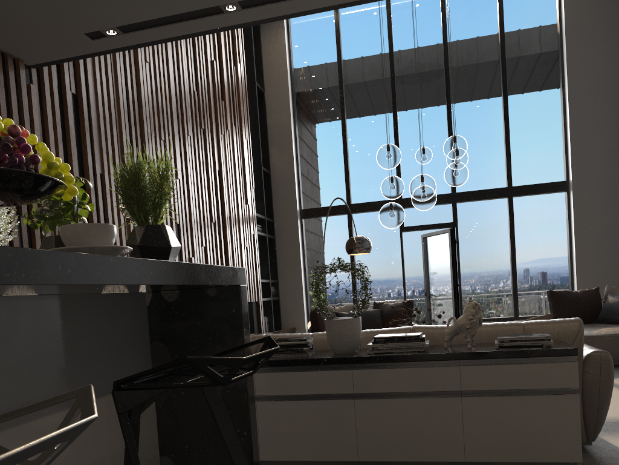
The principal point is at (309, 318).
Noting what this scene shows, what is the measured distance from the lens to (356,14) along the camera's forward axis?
28.9 ft

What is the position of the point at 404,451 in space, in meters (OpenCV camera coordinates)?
(0.52, 0.72, 2.90)

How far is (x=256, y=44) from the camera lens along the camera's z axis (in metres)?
8.91

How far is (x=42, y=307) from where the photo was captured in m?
1.15

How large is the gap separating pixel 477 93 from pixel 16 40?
7206 millimetres

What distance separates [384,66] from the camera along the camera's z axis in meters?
8.75

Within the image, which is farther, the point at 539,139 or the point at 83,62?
the point at 539,139

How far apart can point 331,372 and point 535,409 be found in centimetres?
108

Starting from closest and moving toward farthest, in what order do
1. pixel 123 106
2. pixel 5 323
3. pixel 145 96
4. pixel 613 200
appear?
pixel 5 323 → pixel 123 106 → pixel 145 96 → pixel 613 200

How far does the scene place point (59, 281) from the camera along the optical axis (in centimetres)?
77

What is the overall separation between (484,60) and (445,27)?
0.81 meters

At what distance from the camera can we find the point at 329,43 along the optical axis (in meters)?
8.93

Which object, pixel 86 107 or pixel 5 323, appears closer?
pixel 5 323

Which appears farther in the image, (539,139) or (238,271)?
(539,139)

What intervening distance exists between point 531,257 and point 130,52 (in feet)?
21.3

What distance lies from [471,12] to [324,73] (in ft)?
8.16

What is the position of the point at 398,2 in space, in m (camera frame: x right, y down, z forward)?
(1.45, -5.15, 8.64)

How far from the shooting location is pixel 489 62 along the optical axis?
8.38 meters

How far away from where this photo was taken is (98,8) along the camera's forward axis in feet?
9.20

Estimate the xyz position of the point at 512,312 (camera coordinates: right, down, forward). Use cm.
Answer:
(327, -10, 853)

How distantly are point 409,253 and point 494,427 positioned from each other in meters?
23.7

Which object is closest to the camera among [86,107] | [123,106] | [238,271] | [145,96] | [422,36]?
[238,271]

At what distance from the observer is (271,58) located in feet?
29.2
